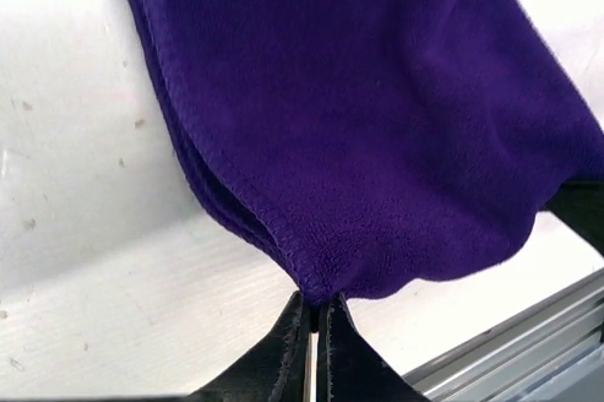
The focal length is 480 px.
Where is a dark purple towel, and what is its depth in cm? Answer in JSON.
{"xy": [373, 115], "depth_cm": 18.8}
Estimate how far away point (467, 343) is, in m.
0.31
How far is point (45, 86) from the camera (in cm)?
14.8
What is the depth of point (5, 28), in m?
0.14
